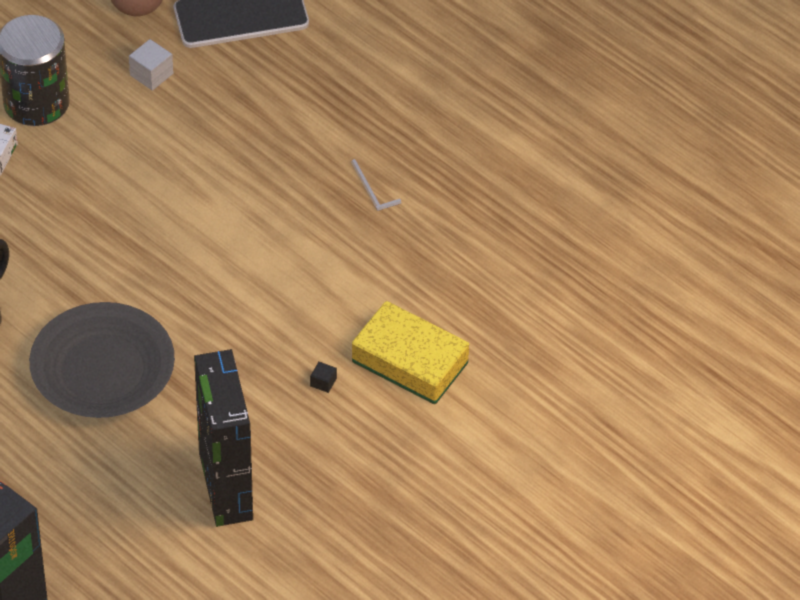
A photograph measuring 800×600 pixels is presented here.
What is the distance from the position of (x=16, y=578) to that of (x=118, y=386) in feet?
1.128

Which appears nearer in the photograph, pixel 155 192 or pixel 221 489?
pixel 221 489

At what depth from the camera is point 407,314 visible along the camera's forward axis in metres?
3.668

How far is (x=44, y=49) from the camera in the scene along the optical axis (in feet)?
12.436

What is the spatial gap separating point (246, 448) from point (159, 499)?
0.524 feet

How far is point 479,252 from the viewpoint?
3766 millimetres

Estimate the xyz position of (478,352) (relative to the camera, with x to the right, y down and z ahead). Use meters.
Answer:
(0.083, 0.056, 3.682)

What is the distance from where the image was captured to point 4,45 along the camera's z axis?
379.3 cm

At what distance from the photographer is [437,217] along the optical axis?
3.796m

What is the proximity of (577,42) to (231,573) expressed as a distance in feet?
2.678

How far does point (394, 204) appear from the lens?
3.801 metres

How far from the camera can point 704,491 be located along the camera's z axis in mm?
3576

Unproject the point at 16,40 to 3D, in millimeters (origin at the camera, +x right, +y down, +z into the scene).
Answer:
(-418, -283, 3798)

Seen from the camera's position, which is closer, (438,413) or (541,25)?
(438,413)

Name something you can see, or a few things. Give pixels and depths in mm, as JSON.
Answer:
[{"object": "cube", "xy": [323, 377], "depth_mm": 3632}, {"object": "hex key", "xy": [371, 192], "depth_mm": 3809}]

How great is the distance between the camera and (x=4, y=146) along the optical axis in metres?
3.811

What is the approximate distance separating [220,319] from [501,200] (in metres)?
0.346

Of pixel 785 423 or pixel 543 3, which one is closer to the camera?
pixel 785 423
